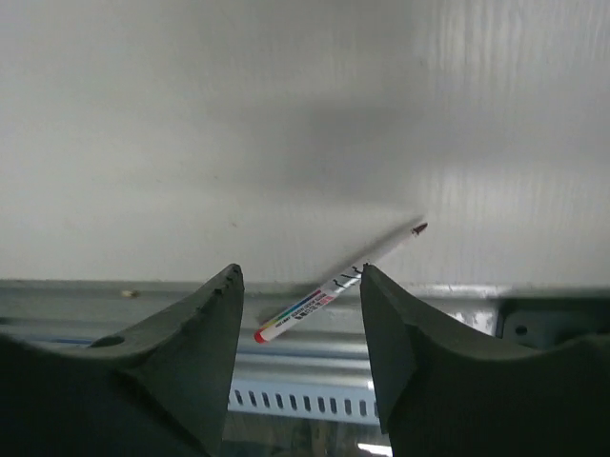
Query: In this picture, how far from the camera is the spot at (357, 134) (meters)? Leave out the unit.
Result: 0.182
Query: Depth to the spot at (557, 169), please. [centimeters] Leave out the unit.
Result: 17.1
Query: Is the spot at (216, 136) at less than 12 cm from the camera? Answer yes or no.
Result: No
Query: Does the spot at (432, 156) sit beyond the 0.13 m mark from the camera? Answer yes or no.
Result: Yes
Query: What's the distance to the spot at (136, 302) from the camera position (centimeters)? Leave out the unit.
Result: 26.5
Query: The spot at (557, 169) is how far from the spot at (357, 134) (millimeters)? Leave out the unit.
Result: 94
